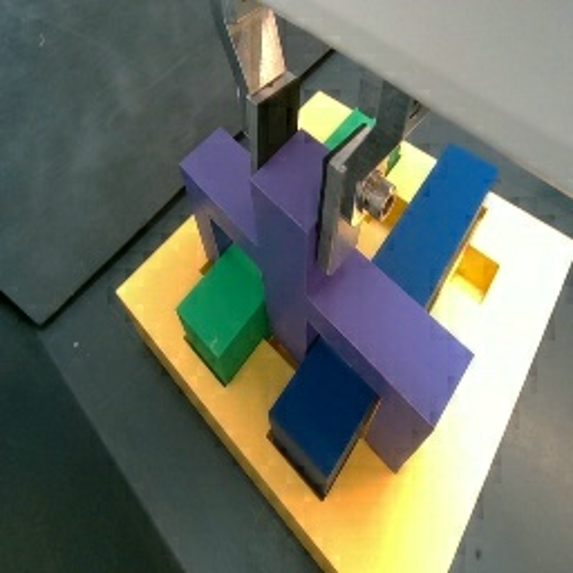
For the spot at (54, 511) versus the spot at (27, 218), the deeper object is the spot at (27, 218).
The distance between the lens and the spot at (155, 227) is 13.6 inches.
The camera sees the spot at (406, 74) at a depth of 2.5 inches.
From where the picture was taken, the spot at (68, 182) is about 11.9 inches away.
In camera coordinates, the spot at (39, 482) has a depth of 6.9 inches.
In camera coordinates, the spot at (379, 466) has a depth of 7.3 inches.
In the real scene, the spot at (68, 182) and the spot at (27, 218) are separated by 1.5 inches, point to point.
